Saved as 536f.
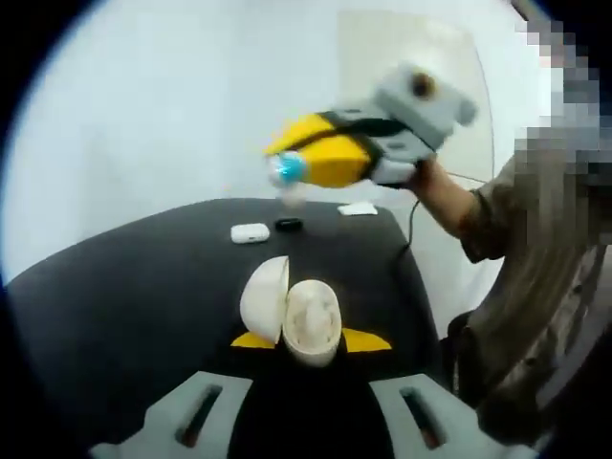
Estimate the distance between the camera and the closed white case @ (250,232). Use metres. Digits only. 0.291
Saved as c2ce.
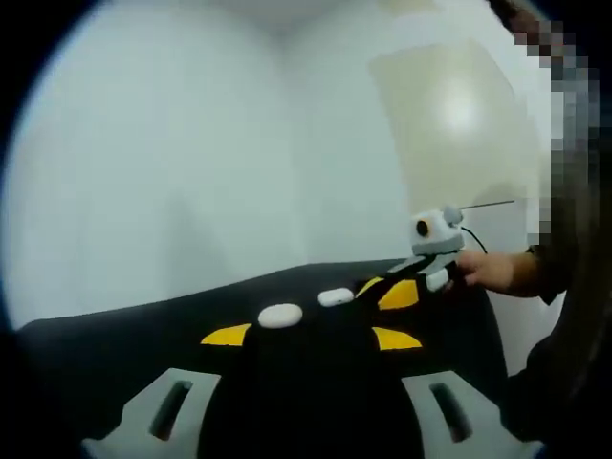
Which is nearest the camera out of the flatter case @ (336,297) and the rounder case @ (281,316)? rounder case
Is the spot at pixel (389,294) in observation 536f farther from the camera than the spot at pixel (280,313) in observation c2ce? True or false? False
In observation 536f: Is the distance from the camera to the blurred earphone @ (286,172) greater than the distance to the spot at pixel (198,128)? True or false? False
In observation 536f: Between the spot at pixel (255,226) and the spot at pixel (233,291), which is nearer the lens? spot at pixel (233,291)
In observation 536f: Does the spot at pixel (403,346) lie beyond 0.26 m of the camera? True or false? False
